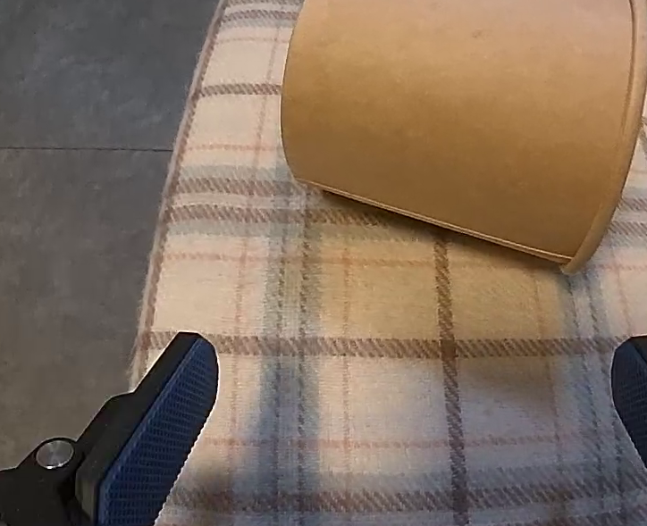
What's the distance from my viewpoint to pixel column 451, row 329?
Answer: Roughly 16.5 centimetres.
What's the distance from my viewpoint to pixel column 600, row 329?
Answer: Roughly 16.2 centimetres.
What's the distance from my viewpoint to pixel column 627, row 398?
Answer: Roughly 9.5 centimetres.
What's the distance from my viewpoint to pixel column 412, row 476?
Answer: Roughly 14.6 centimetres.
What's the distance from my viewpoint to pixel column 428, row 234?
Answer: Roughly 18.0 centimetres.
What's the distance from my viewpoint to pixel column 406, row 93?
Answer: Roughly 12.5 centimetres.
